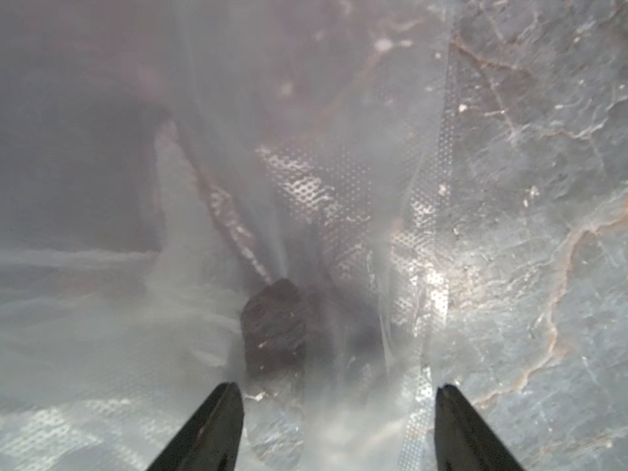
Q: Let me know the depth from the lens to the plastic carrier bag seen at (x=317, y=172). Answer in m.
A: 0.105m
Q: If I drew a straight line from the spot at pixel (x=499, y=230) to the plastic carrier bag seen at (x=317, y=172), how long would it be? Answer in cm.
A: 6.5cm
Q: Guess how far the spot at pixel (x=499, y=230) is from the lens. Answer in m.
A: 0.111m
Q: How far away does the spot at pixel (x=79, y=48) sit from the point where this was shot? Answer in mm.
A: 96mm
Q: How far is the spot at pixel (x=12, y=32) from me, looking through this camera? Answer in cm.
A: 9.5cm
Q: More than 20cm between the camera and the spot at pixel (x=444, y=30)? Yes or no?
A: no
